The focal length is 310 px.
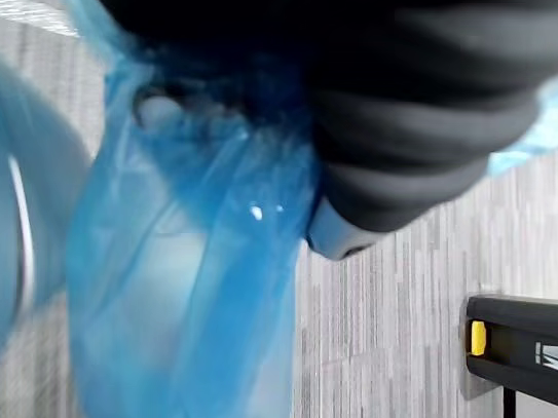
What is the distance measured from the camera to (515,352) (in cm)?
97.9

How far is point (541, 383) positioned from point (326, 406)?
670 millimetres

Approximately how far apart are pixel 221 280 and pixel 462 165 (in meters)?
0.059

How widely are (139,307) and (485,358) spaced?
52.06 inches

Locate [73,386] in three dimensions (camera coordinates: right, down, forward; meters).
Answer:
(-0.317, 0.274, 0.461)

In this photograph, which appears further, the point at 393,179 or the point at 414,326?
the point at 414,326

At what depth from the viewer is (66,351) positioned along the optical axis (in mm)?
459

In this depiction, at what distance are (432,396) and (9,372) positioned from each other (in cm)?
120.1

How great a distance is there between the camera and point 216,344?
81mm

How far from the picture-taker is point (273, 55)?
6.9cm

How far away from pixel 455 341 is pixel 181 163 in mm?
1413

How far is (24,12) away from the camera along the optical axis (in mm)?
469

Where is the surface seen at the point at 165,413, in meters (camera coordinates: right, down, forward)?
(-0.046, 0.084, 0.123)

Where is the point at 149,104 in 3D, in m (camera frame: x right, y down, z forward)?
(-0.032, -0.026, 0.079)

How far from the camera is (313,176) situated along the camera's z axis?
82 mm

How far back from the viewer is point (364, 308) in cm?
88.6

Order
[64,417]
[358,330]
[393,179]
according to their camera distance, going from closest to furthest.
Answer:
1. [393,179]
2. [64,417]
3. [358,330]

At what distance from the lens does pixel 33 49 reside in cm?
47.3

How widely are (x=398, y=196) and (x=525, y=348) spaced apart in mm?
1234

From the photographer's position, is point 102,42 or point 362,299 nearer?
point 102,42

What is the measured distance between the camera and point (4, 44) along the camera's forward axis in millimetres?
451

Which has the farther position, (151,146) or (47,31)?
(47,31)

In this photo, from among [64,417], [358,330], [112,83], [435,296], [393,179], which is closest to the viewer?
[393,179]
